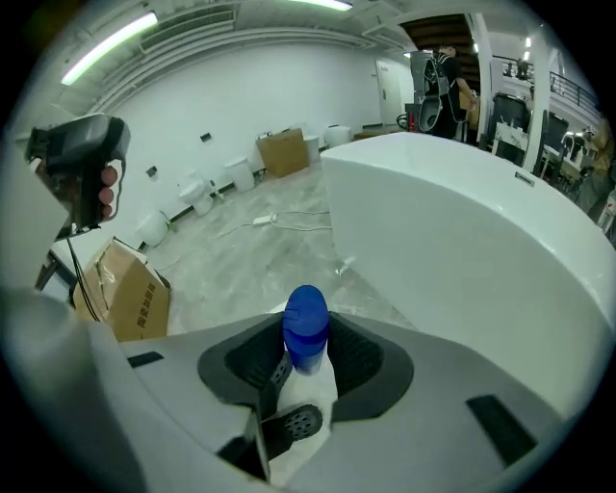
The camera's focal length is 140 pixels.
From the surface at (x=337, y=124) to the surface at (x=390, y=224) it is 3.54 metres.
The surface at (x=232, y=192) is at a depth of 2.40 metres.
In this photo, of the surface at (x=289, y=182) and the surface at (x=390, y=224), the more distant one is the surface at (x=289, y=182).
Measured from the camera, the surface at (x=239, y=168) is 1.88 metres away.
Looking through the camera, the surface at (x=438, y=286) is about 0.33 metres away.
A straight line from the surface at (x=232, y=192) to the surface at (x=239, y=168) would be 0.66 metres long.
